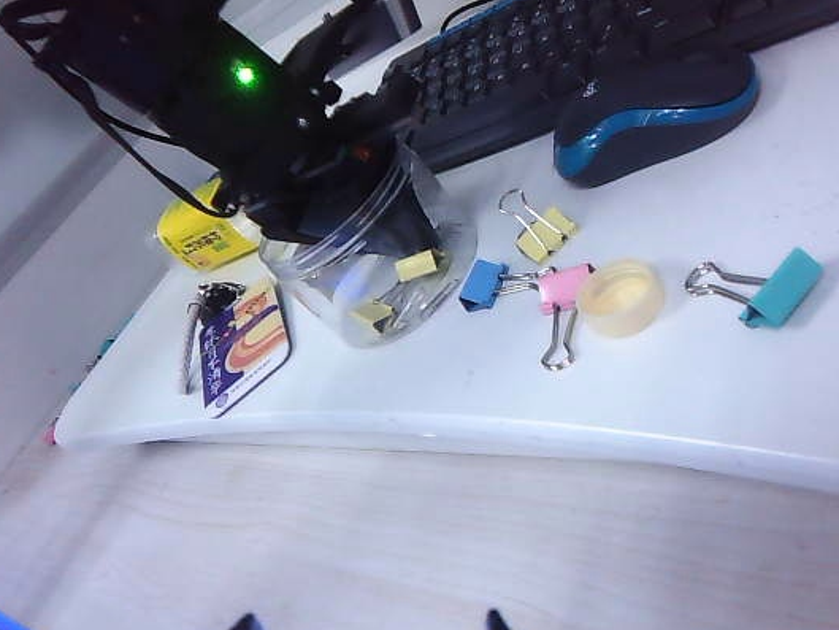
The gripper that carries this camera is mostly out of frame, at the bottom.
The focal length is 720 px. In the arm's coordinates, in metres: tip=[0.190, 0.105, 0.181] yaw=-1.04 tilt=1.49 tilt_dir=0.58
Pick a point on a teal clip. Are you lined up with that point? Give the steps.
Teal clip: pixel (782, 291)
Spot straight below the gripper: below the picture
Offset right in the picture ≈ 0.072 m
Offset up in the picture ≈ 0.144 m
Picture right, in the arm's axes = (cos(yaw), sin(yaw)) = (cos(-1.04), sin(-1.04)) = (0.506, -0.862)
Picture up, in the arm's axes = (-sin(yaw), cos(yaw)) = (0.862, 0.506)
Move = offset right × picture right + offset up × picture up = 0.072 × (0.506, -0.862) + 0.144 × (0.862, 0.506) = (0.161, 0.011) m
Goal = tip + move = (0.190, 0.105) + (0.161, 0.011) = (0.351, 0.116) m
Length of the move = √(0.161² + 0.011²) = 0.161 m
Lined up (within 0.02 m)? 0.161 ≥ 0.02, so no
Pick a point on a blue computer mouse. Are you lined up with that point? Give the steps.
Blue computer mouse: pixel (655, 111)
Spot straight below the gripper: below the picture
Offset right in the picture ≈ 0.066 m
Offset up in the picture ≈ 0.263 m
Picture right, in the arm's axes = (cos(yaw), sin(yaw)) = (cos(-1.04), sin(-1.04)) = (0.506, -0.862)
Picture up, in the arm's axes = (-sin(yaw), cos(yaw)) = (0.862, 0.506)
Move = offset right × picture right + offset up × picture up = 0.066 × (0.506, -0.862) + 0.263 × (0.862, 0.506) = (0.260, 0.076) m
Goal = tip + move = (0.190, 0.105) + (0.260, 0.076) = (0.450, 0.181) m
Length of the move = √(0.260² + 0.076²) = 0.271 m
Lined up (within 0.02 m)? 0.271 ≥ 0.02, so no
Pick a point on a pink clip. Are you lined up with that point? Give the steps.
Pink clip: pixel (557, 288)
Spot straight below the gripper: below the picture
Offset right in the picture ≈ -0.003 m
Offset up in the picture ≈ 0.209 m
Picture right, in the arm's axes = (cos(yaw), sin(yaw)) = (cos(-1.04), sin(-1.04)) = (0.506, -0.862)
Picture up, in the arm's axes = (-sin(yaw), cos(yaw)) = (0.862, 0.506)
Move = offset right × picture right + offset up × picture up = -0.003 × (0.506, -0.862) + 0.209 × (0.862, 0.506) = (0.179, 0.108) m
Goal = tip + move = (0.190, 0.105) + (0.179, 0.108) = (0.369, 0.213) m
Length of the move = √(0.179² + 0.108²) = 0.209 m
Lined up (within 0.02 m)? 0.209 ≥ 0.02, so no
